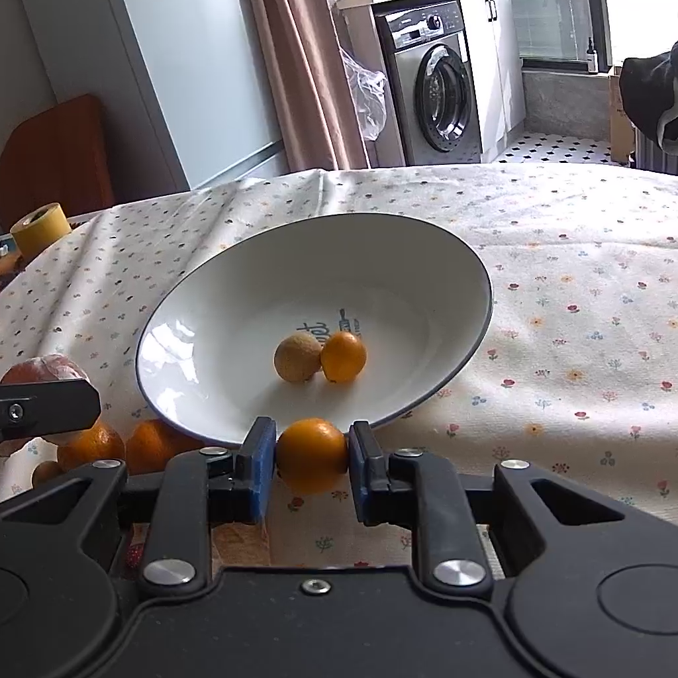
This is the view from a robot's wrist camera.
**Question:** Coming at the small orange fruit at 343,357 from the same side as the yellow tape roll: is that the right or left in the camera image?
(A) left
(B) right
**Answer:** A

**Question:** If a robot sorting these two by position mixed up its rule and ordered them right-to-left instead of left-to-right, which comes first, the small orange fruit at 343,357 or the yellow tape roll?
(A) the small orange fruit
(B) the yellow tape roll
**Answer:** A

**Question:** Scanning the photo bottom row first and moving up, which gets encountered later, the yellow tape roll or the small orange fruit at 343,357?
(A) the yellow tape roll
(B) the small orange fruit
**Answer:** A

**Question:** If someone said the small orange fruit at 343,357 is farther from the camera than the yellow tape roll, would they be wrong or right?
(A) wrong
(B) right
**Answer:** A

